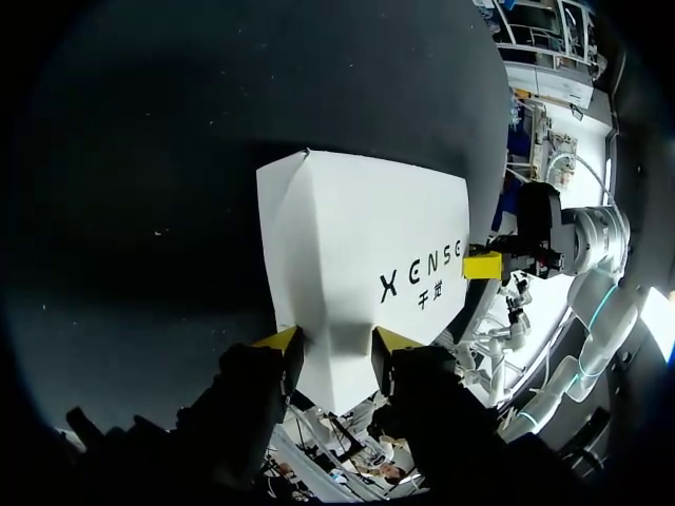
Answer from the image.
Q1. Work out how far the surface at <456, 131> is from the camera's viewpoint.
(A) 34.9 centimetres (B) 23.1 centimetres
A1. (B)

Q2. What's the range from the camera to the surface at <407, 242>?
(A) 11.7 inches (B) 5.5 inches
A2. (B)

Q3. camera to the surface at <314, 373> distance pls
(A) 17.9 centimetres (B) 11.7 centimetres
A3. (B)

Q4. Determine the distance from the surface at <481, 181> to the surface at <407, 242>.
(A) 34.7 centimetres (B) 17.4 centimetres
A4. (A)

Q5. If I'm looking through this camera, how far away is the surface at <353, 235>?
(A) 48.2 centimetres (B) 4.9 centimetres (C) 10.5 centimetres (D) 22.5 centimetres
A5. (C)

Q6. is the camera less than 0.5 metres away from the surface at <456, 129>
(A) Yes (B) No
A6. (A)

